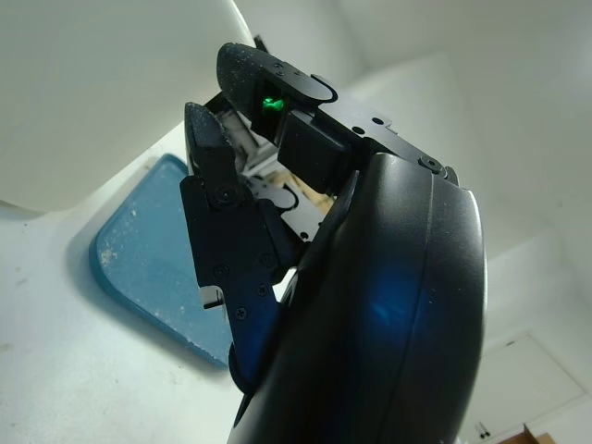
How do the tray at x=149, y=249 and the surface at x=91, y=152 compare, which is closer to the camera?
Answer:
the surface at x=91, y=152
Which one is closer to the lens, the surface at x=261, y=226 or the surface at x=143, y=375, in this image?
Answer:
the surface at x=261, y=226
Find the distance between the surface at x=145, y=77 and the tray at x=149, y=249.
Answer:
approx. 0.150 metres
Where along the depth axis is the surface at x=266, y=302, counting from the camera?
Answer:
approx. 0.073 metres
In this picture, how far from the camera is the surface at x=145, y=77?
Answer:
approx. 0.137 metres
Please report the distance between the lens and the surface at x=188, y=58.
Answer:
approx. 0.137 metres
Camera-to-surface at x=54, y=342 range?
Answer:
approx. 0.146 metres
